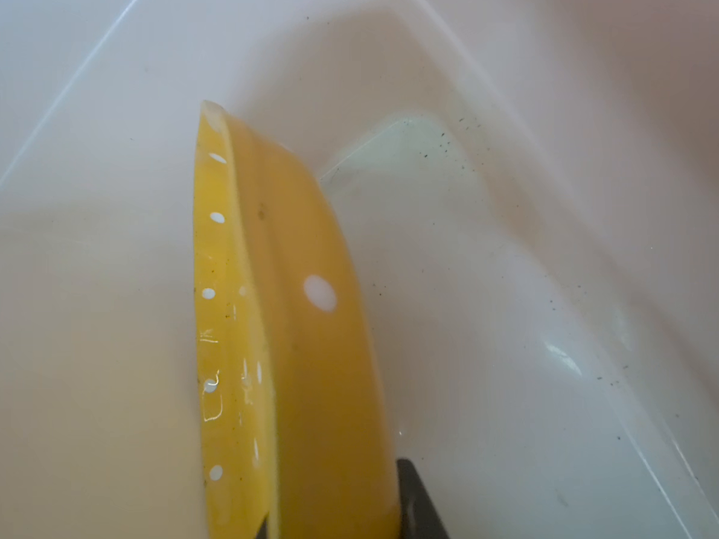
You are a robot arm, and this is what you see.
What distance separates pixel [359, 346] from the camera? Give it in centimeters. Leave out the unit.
8.4
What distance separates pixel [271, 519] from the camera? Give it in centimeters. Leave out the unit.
6.4
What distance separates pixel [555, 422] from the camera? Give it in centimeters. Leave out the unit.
18.9
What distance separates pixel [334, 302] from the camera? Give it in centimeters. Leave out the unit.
8.4
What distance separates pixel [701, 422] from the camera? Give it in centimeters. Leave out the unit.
16.8
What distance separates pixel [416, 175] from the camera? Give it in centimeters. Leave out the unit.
21.5
